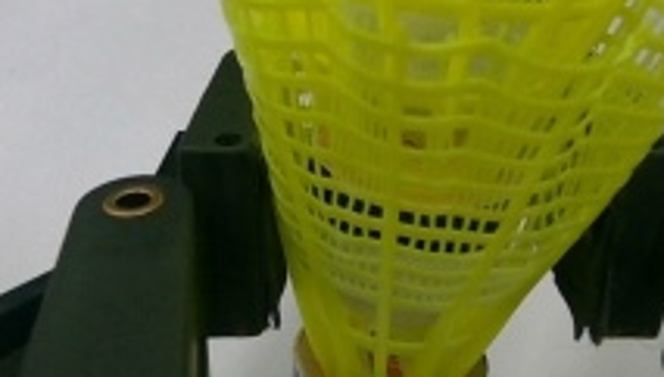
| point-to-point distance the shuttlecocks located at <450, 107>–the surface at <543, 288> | 116 millimeters. |
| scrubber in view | N. |
